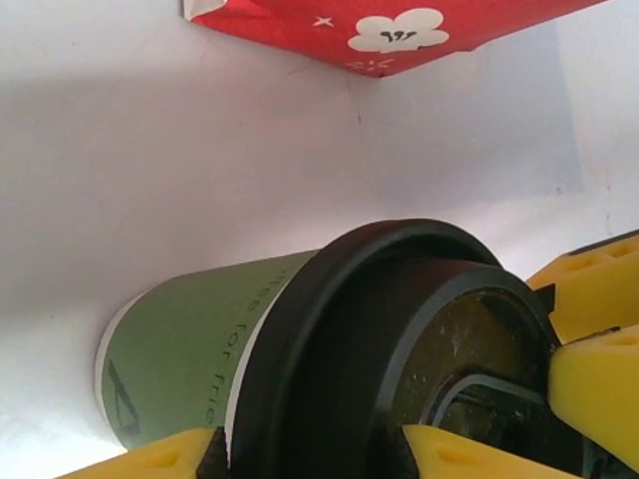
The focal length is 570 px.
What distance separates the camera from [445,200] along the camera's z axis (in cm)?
30.8

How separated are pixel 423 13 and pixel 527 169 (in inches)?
8.01

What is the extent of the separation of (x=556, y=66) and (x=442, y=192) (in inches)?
6.62

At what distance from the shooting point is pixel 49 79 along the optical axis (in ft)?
0.576

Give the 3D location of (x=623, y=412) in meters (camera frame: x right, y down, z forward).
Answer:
(0.060, 0.034, 0.113)

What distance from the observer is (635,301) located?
0.551 ft

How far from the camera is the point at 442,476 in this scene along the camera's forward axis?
0.237 feet

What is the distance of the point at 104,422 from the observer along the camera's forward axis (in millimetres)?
177

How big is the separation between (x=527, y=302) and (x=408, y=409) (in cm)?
4.1

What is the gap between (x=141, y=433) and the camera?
14.2 cm

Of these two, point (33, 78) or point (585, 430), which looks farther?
point (33, 78)

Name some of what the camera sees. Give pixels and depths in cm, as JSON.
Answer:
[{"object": "coffee", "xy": [196, 361], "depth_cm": 12.1}]

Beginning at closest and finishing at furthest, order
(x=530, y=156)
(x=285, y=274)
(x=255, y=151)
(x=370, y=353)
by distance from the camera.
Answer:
(x=370, y=353), (x=285, y=274), (x=255, y=151), (x=530, y=156)

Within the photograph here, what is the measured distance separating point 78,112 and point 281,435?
0.446ft

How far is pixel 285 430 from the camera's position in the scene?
93mm

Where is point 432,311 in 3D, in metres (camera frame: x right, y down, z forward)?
(0.019, 0.012, 0.098)

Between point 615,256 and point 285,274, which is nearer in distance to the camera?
point 285,274

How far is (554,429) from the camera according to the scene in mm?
134
